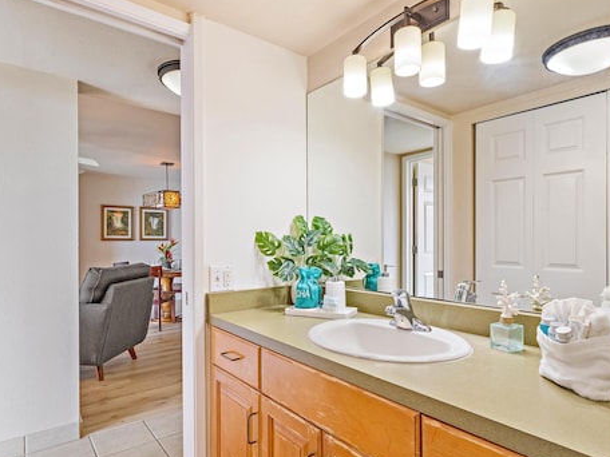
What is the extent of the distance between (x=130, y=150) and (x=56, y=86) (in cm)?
236

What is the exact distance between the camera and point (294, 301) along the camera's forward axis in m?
1.72

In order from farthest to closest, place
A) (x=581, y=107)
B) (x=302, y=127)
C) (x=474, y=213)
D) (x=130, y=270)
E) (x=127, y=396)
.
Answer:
(x=130, y=270) > (x=127, y=396) > (x=302, y=127) > (x=474, y=213) > (x=581, y=107)

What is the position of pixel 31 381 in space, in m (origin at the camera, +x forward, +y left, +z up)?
(2.18, 1.63, -0.91)

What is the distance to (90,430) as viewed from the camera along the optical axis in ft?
7.55

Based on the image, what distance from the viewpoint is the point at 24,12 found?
1.69 m

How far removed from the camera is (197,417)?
1564 millimetres

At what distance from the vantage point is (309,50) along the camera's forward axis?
1929mm

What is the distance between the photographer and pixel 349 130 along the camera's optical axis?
1.94 m

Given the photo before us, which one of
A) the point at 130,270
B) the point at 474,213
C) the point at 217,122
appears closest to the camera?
the point at 474,213

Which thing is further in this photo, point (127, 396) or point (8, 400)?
point (127, 396)

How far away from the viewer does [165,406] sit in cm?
262

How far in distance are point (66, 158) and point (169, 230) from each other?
5.02 meters

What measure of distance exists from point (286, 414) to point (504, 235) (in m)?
0.96

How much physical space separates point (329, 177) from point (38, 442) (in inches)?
89.8

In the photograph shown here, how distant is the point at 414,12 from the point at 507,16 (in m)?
0.34

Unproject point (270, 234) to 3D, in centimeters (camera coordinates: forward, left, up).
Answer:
(180, 17, -3)

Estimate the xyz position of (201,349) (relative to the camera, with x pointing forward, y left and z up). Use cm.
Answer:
(159, 45, -53)

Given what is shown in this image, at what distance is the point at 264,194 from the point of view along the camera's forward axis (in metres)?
1.81

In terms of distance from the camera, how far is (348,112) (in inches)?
75.8

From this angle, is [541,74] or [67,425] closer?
[541,74]

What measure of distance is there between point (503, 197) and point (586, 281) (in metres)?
0.37

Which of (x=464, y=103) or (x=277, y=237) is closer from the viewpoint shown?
(x=464, y=103)
